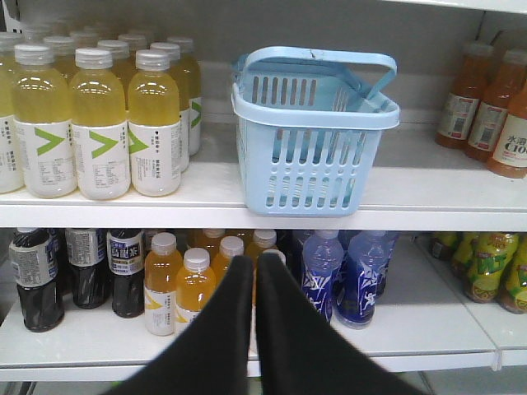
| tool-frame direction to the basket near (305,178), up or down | down |
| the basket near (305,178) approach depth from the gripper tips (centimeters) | 36.2 |
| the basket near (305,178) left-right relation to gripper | right |
